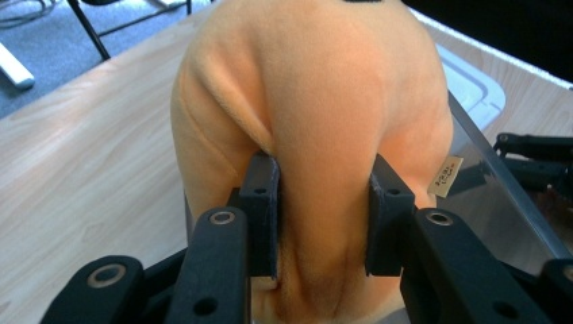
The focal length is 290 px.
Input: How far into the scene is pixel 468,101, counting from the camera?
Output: 349 mm
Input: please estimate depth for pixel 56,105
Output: 336 mm
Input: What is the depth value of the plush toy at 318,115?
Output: 81 mm
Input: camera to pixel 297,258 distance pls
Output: 90 mm
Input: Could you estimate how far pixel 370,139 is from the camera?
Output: 85 mm
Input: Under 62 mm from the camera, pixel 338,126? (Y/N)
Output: N
